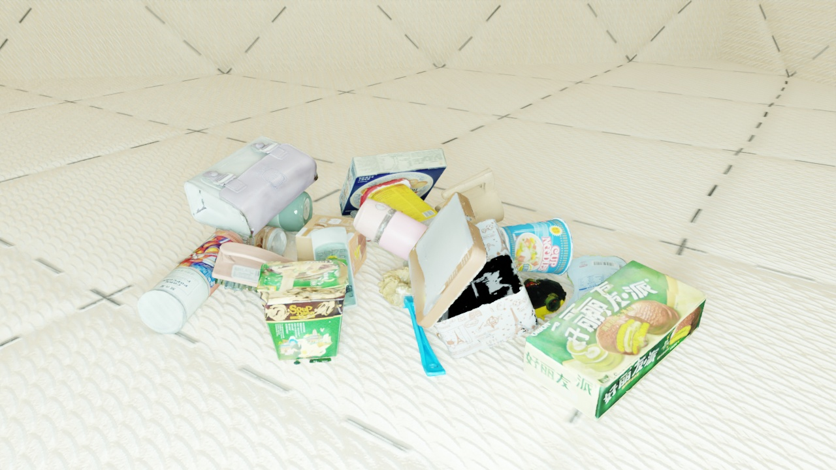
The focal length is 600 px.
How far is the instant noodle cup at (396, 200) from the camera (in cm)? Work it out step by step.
Endpoints: (363, 192), (436, 214)
Physical size ≈ 13.8 cm
Size in the image = √((436 - 363)² + (214 - 192)²) = 76 px
Depth = focal length × physical size / size in the image = 600 × 13.8 / 76 = 108.9 cm
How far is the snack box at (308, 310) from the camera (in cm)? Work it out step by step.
Endpoints: (297, 261), (297, 363)
Physical size ≈ 13.7 cm
Size in the image = 363 - 261 = 102 px
Depth = focal length × physical size / size in the image = 600 × 13.7 / 102 = 80.6 cm
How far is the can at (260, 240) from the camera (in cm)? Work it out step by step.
Endpoints: (217, 229), (285, 249)
Physical size ≈ 12.7 cm
Size in the image = √((285 - 217)² + (249 - 229)²) = 71 px
Depth = focal length × physical size / size in the image = 600 × 12.7 / 71 = 107.3 cm
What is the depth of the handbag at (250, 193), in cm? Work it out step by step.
Endpoints: (197, 221), (307, 155)
Physical size ≈ 23.0 cm
Size in the image = √((307 - 197)² + (221 - 155)²) = 128 px
Depth = focal length × physical size / size in the image = 600 × 23.0 / 128 = 107.8 cm
